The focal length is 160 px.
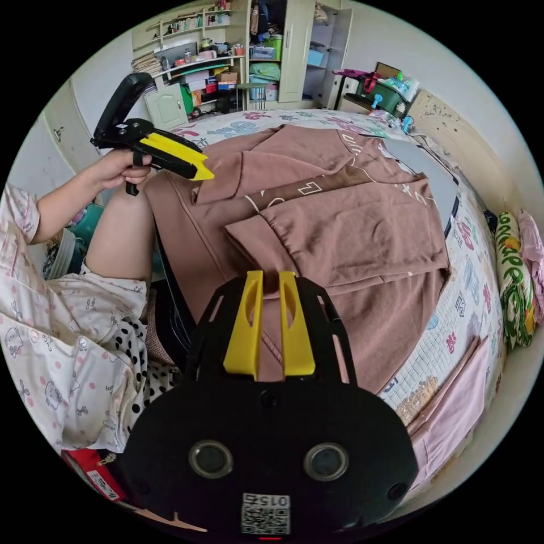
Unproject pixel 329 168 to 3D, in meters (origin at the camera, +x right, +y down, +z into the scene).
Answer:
(0.180, -0.344, 0.419)

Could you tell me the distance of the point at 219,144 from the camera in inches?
17.98

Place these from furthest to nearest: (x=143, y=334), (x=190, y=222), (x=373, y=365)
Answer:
(x=143, y=334) → (x=190, y=222) → (x=373, y=365)

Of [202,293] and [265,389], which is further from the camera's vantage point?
[202,293]

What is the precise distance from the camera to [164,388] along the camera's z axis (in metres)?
0.306

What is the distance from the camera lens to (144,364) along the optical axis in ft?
1.088

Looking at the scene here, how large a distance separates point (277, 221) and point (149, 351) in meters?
0.604

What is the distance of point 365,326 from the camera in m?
0.266

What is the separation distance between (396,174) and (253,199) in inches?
24.29

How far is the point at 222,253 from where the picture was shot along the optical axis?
0.992ft

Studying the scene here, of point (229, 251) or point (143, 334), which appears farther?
point (143, 334)

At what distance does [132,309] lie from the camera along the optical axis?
15.54 inches

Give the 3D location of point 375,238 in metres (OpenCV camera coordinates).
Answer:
(0.244, -0.092, 0.326)

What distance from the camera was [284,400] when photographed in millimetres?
46

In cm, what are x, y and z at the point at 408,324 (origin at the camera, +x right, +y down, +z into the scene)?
(31.5, 10.8, 28.0)

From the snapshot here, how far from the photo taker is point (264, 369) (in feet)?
0.797

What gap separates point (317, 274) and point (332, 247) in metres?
0.076

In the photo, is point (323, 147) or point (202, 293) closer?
point (202, 293)

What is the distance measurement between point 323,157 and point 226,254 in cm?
46.9

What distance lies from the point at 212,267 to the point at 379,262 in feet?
1.145

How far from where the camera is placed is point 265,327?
0.265m

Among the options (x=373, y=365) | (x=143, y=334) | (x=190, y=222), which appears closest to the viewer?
(x=373, y=365)

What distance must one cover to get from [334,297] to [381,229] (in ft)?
0.733
